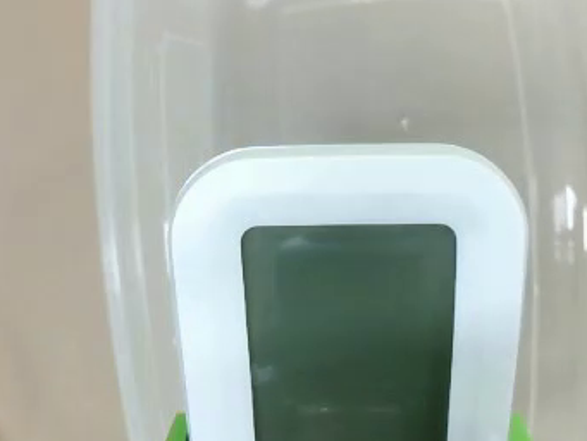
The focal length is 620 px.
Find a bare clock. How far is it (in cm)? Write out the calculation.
Position in the image: (350, 347)
Edges: (188, 397), (510, 397)
Apparent span = 510 - 188 = 322 px
Physical span ~ 6.0 cm
Distance = focal length * physical span / apparent span = 620 * 6.0 / 322 = 11.6 cm
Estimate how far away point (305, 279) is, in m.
0.11
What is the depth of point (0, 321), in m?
0.32
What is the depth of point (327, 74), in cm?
28.5
